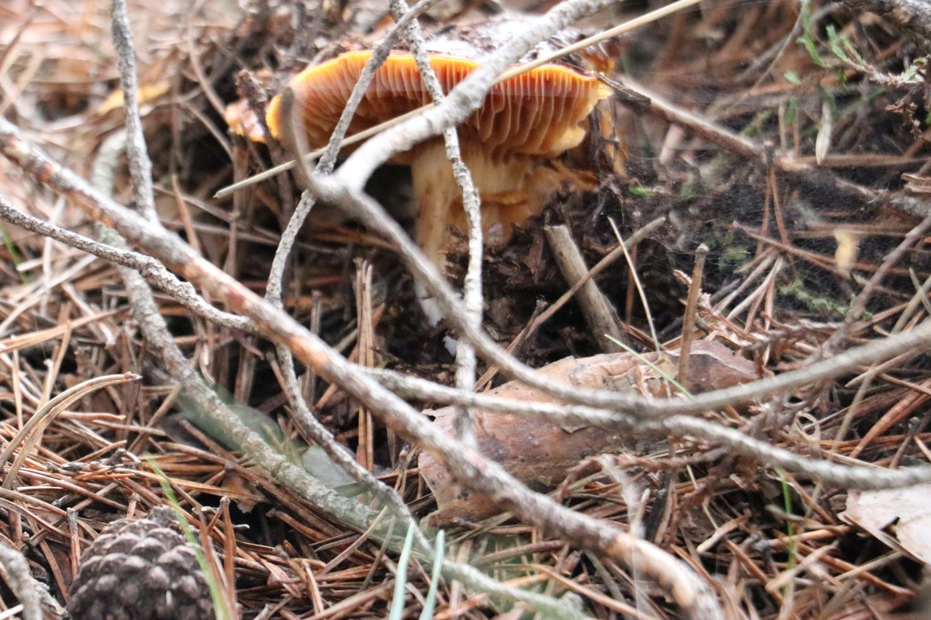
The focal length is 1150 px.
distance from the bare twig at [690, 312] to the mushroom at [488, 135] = 8.0 cm
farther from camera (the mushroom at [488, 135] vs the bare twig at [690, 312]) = The mushroom
